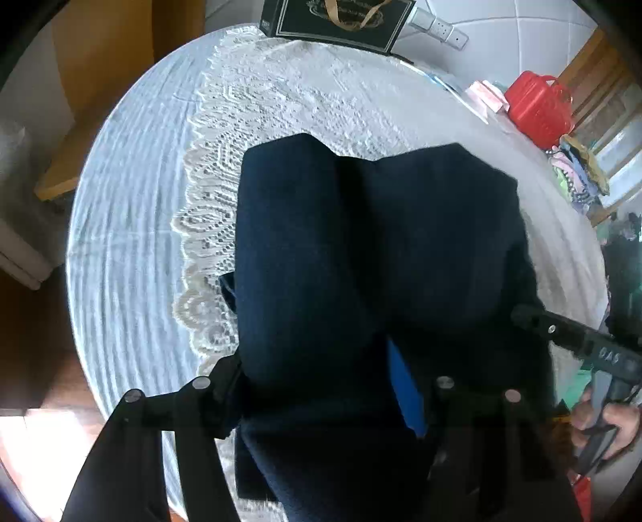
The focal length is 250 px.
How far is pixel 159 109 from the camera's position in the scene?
0.188 meters

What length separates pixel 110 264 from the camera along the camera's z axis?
0.132m

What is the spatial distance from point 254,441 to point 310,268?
0.077 metres

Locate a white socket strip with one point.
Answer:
(439, 26)

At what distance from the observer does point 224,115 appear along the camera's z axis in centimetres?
20.2

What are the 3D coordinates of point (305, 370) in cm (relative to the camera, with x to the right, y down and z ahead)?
(-0.5, 3.9, 9.3)

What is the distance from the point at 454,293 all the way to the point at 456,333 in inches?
0.99

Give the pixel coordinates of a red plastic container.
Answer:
[538,107]

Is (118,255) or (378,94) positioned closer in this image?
(118,255)

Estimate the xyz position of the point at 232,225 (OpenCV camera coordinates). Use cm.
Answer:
(-6.1, -3.3, 16.5)

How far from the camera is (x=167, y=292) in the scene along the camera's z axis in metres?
0.139

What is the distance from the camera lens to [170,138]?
17.8 cm

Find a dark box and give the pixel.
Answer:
(337, 17)

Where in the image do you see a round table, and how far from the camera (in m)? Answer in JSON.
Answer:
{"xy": [120, 224], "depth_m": 0.143}

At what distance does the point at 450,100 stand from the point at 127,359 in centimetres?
63.4

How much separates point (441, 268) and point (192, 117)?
262mm

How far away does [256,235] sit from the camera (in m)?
0.101

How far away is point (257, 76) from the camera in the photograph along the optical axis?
0.240 meters

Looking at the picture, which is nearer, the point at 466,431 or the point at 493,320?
the point at 466,431

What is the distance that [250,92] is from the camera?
223mm

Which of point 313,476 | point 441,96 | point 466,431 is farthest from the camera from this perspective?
point 441,96
